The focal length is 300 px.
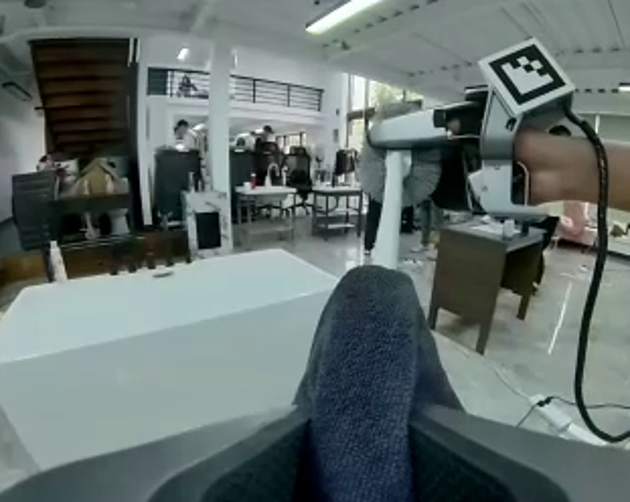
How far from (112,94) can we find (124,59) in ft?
1.630

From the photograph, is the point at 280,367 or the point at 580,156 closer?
the point at 580,156

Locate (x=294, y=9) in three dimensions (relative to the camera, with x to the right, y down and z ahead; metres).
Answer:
(-0.306, -2.828, 3.054)

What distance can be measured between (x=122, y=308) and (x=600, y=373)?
2.655m

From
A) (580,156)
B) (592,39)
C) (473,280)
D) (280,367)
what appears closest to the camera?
(580,156)

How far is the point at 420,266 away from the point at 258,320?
2469 millimetres

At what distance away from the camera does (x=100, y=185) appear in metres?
2.948

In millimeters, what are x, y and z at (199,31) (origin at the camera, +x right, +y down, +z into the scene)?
(-1432, -2601, 3135)

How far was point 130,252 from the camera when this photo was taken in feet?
10.539

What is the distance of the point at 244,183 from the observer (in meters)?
3.979

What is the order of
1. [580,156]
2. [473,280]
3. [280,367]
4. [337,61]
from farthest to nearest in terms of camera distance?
[337,61], [473,280], [280,367], [580,156]

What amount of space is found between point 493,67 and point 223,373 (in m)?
1.289

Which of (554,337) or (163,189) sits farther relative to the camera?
(163,189)

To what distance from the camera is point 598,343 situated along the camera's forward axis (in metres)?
1.659

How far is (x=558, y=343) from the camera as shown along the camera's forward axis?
5.704 ft

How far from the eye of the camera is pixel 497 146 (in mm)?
217

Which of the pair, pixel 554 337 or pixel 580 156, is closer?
pixel 580 156

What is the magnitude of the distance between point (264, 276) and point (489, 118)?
139.7 cm

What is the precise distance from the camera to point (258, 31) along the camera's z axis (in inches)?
138.09

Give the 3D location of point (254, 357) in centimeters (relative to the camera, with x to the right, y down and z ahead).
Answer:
(-26.1, 44.6, 124.6)

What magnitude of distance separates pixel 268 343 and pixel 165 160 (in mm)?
3145

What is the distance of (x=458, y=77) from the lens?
14.334 ft

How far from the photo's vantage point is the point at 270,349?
4.189ft
